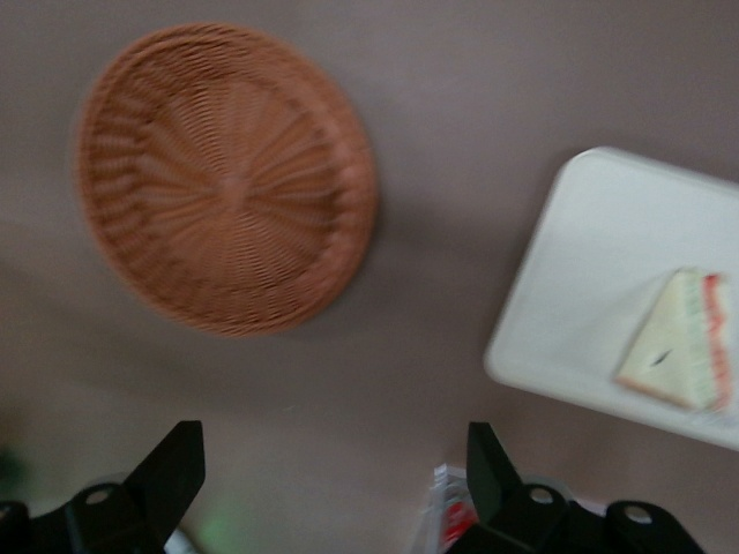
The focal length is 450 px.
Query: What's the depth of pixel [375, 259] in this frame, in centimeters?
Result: 48.5
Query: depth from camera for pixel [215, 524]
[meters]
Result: 0.641
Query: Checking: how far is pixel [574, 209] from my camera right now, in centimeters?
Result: 44.8
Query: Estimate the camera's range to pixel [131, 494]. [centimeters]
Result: 11.1
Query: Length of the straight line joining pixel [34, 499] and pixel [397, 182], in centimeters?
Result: 70.0
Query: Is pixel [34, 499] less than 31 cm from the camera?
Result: No.
